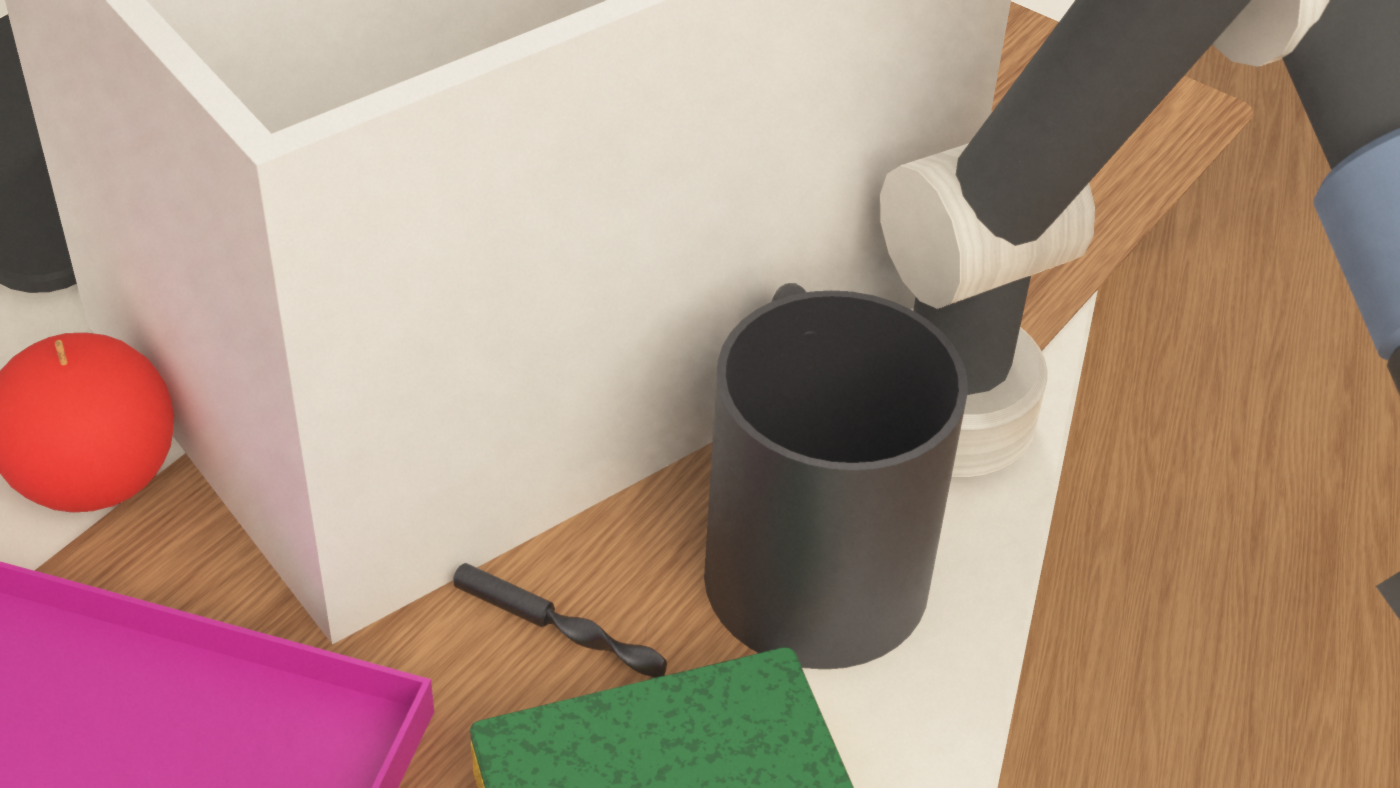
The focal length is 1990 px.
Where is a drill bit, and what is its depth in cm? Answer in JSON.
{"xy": [547, 615], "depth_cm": 71.2}
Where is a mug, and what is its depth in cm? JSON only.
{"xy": [818, 521], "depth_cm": 65.3}
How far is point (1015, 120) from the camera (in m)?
0.646
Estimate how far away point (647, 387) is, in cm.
73.5
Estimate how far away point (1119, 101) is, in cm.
60.7
